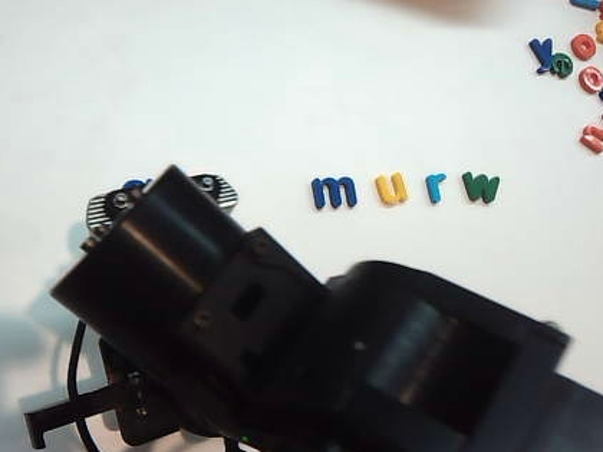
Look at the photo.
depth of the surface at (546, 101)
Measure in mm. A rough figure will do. 596 millimetres
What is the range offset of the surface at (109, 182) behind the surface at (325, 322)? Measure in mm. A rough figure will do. 257 millimetres
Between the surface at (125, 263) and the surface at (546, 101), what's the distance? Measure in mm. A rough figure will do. 497 millimetres
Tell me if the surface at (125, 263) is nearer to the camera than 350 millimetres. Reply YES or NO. YES
